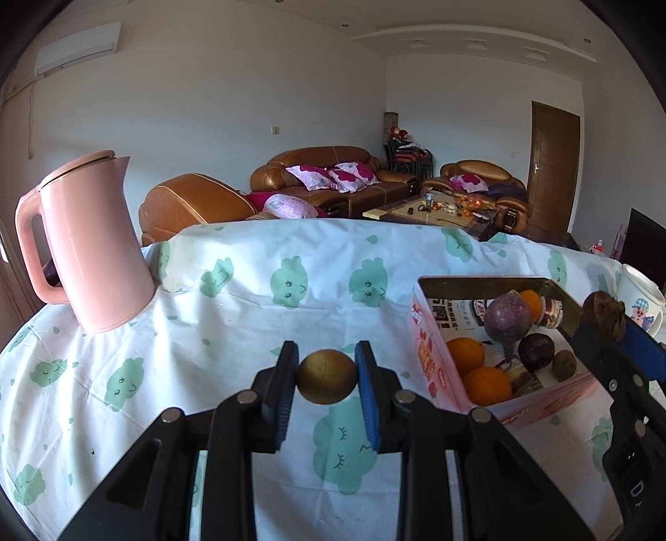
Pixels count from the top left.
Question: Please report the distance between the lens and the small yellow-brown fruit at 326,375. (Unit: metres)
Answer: 0.100m.

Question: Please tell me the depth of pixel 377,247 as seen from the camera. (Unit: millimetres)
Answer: 291mm.

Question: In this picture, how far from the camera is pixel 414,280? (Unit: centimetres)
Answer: 27.7cm.

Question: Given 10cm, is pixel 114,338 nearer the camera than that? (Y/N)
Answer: N.

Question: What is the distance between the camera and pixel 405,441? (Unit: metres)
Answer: 0.063m.

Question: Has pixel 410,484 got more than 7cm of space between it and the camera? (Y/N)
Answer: N.

